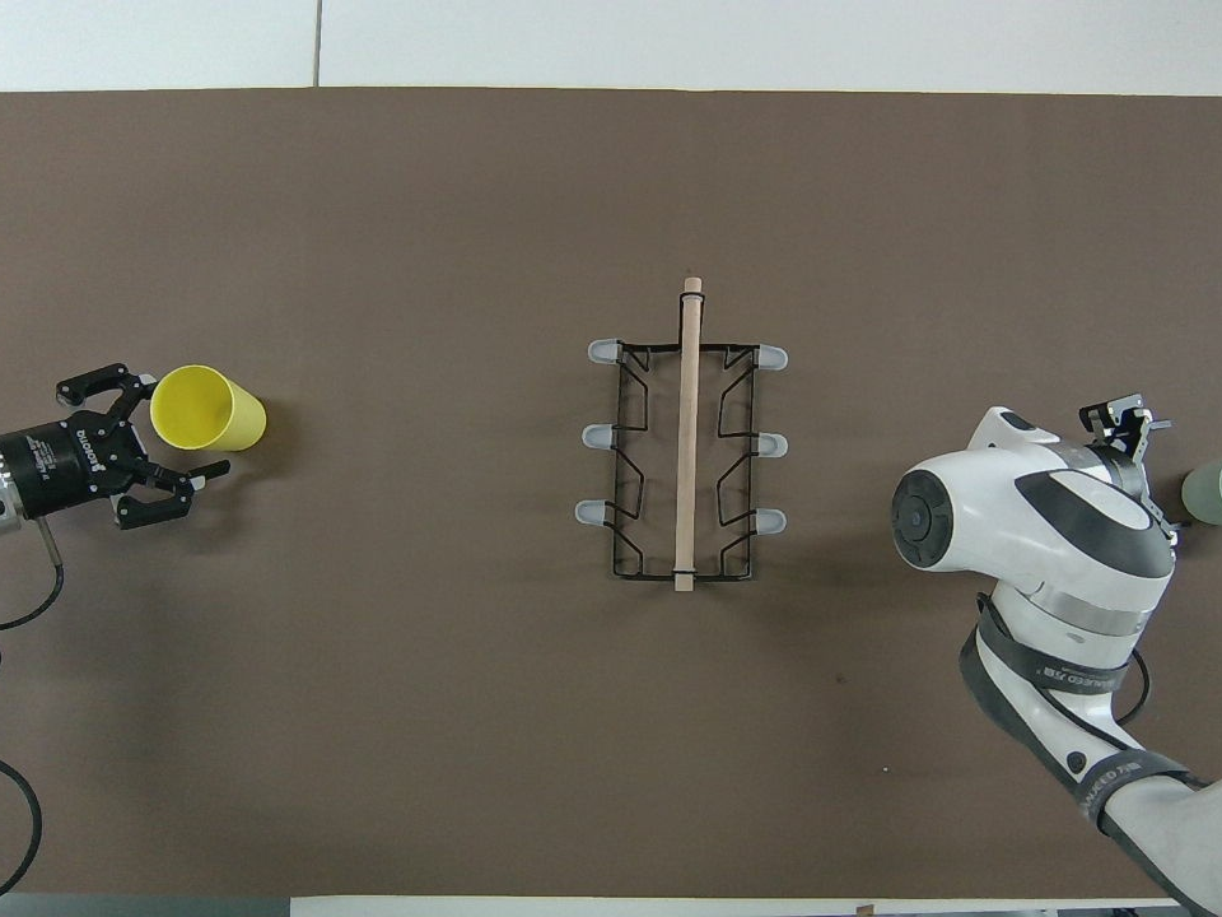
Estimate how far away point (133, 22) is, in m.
0.914
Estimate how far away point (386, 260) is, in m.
0.883
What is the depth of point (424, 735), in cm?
82.8
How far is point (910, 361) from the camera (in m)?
0.872
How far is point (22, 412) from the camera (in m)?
0.867
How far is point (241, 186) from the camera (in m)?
0.886
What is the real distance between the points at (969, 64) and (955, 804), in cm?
73.9
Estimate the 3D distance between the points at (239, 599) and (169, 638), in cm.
7.7
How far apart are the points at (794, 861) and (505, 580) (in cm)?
37.9
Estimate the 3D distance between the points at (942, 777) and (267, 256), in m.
0.834
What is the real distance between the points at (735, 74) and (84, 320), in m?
0.706
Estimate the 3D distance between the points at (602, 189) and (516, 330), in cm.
17.0
